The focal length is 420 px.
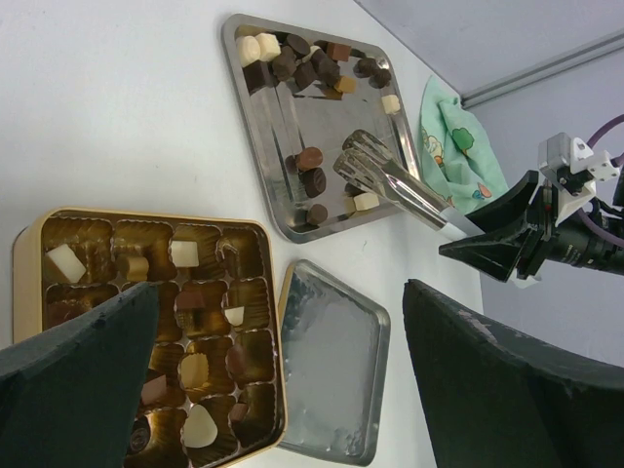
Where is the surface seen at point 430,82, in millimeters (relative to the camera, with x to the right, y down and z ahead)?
(223, -288, 814)

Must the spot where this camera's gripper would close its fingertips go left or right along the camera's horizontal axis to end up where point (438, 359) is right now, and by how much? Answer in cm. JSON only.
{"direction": "right", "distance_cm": 4.5}

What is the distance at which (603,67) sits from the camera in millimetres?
827

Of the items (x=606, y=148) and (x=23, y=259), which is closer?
(x=23, y=259)

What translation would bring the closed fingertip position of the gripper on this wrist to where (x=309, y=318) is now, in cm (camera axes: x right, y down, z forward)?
(0.8, 7.2, 30.6)

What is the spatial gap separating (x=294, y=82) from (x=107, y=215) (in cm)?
32.3

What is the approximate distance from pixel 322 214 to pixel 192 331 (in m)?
0.223

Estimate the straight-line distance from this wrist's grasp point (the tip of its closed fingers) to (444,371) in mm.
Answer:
62

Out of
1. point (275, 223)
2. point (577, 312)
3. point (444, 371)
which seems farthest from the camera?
point (577, 312)

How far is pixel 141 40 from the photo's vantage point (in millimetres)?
364

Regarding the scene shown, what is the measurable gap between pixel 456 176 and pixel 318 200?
347 mm

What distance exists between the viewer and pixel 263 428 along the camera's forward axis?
0.332 m

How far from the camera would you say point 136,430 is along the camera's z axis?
275 mm

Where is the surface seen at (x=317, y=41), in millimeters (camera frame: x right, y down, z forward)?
(6, -251, 549)

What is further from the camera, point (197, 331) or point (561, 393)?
point (197, 331)

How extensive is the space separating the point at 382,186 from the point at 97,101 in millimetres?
287

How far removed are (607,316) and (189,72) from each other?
783 millimetres

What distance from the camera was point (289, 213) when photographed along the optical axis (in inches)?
18.20

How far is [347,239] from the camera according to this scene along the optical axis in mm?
535

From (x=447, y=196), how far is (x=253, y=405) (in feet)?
1.635

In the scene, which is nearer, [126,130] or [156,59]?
[126,130]

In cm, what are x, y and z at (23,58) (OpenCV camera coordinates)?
(-20.8, -12.7, 28.8)

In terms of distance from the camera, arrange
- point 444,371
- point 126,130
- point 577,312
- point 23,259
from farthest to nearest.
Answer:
point 577,312
point 126,130
point 23,259
point 444,371

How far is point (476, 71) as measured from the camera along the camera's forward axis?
892mm

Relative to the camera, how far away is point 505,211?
48.1 cm

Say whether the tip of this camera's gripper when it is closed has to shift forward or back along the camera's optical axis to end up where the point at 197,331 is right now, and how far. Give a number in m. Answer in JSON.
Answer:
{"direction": "forward", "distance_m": 0.161}

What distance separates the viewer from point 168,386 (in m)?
0.285
